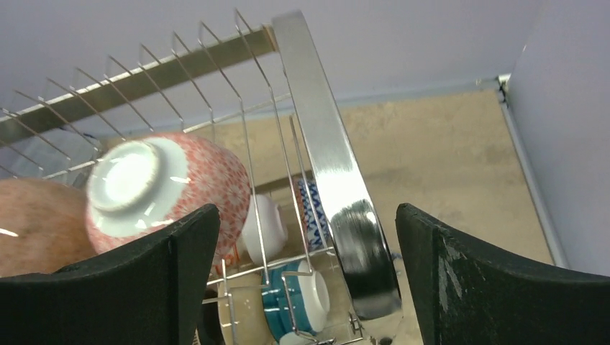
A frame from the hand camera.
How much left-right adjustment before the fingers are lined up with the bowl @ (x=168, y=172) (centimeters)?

Left: 8.2 cm.

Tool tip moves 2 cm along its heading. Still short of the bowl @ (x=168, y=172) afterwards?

Yes.

